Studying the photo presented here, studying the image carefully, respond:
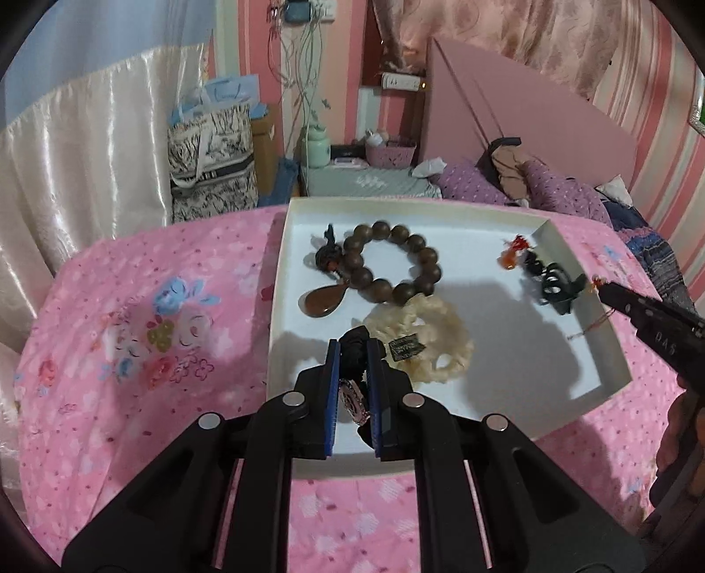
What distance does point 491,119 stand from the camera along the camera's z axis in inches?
34.08

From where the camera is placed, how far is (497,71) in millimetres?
731

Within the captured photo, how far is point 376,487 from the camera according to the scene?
0.453ft

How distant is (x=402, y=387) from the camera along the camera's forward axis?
3.31 inches

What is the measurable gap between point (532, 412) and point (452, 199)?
806 mm

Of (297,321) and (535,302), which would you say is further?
(535,302)

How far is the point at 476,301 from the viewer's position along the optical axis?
235 mm

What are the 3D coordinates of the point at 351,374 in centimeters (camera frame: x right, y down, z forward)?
(0.0, 3.9, 10.9)

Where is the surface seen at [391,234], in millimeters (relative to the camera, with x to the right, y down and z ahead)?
(40, -46, 268)

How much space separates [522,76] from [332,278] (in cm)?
125.5

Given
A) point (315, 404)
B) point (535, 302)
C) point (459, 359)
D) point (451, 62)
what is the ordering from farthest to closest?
point (451, 62) → point (535, 302) → point (459, 359) → point (315, 404)

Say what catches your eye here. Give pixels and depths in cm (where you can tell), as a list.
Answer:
- cream bracelet (440, 329)
- white tray (278, 281): 19.8 cm
- orange-red charm (513, 254): 27.3 cm
- brown wooden bead bracelet (396, 260)
- black bead bracelet (358, 335)

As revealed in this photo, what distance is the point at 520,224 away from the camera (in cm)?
29.6

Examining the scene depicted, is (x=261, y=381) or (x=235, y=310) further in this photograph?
(x=235, y=310)

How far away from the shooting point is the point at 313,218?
0.275 meters

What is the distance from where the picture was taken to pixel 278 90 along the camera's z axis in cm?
79.3

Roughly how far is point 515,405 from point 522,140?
1240 mm

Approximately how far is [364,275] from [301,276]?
0.184 feet
